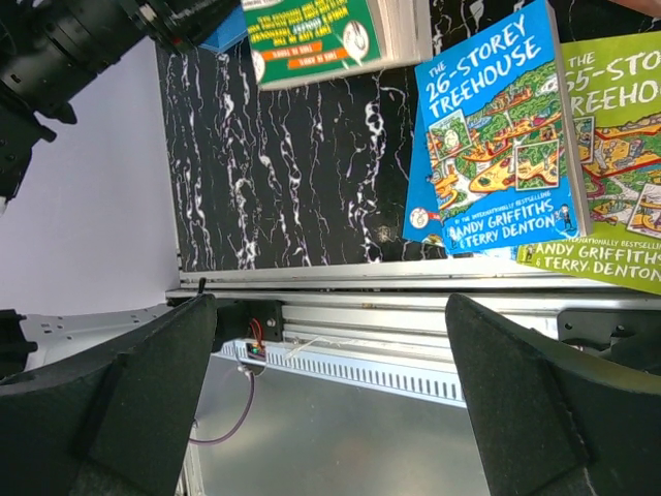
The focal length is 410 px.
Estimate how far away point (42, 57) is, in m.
0.293
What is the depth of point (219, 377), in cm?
81.1
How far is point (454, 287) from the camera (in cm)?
47.0
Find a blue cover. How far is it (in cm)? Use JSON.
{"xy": [490, 97], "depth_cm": 36.3}
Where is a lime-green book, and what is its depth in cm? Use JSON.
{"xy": [614, 72], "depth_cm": 32.0}
